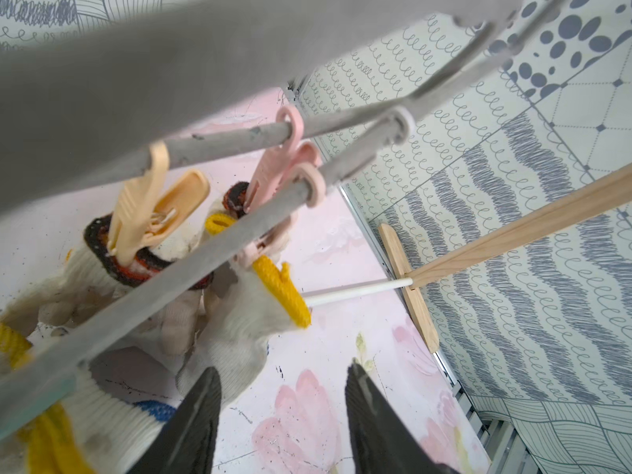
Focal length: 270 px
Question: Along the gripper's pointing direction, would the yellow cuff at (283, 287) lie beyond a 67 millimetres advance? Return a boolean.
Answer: False

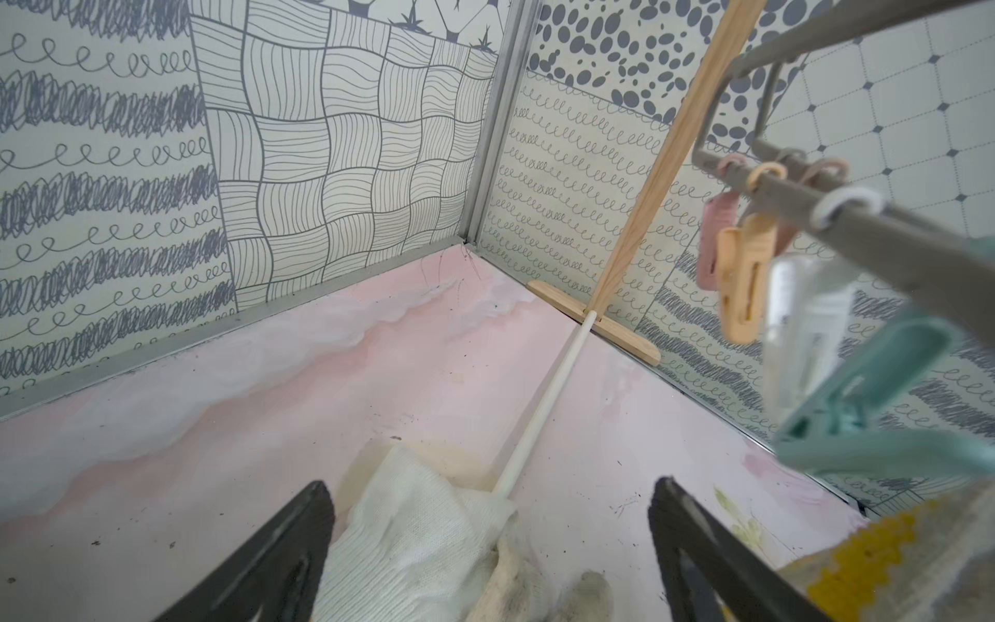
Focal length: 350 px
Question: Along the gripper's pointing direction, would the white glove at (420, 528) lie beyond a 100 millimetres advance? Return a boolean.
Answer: False

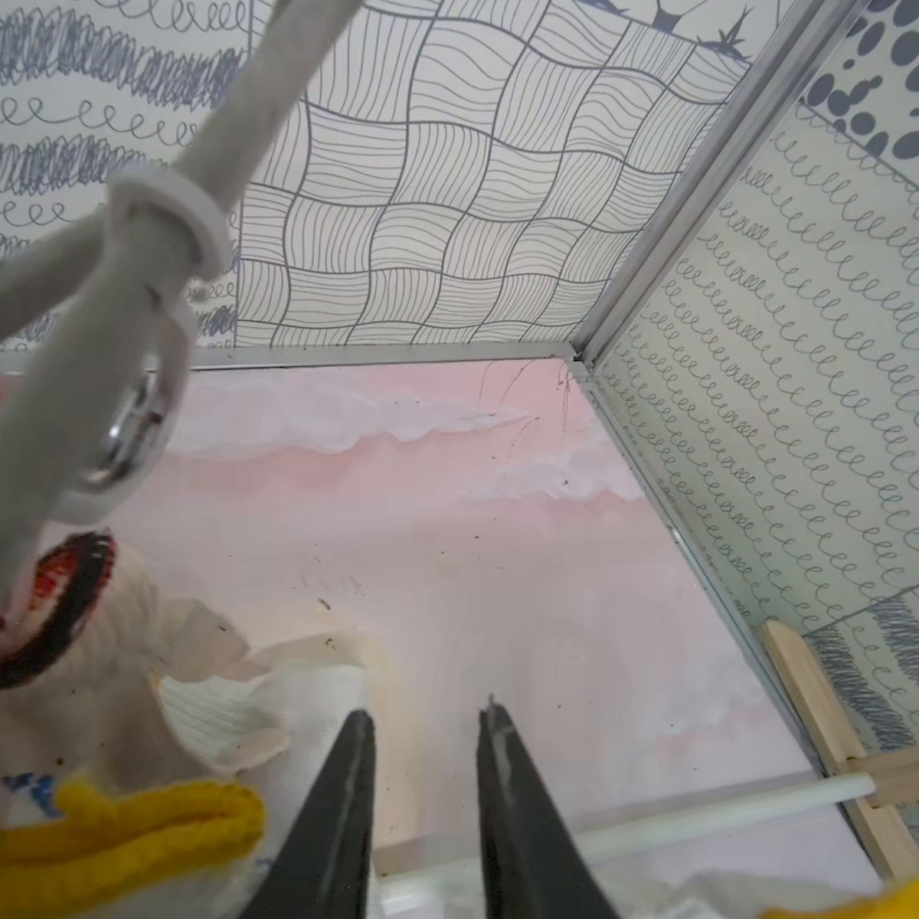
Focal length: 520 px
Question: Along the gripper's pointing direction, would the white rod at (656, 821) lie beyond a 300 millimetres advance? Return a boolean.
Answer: False

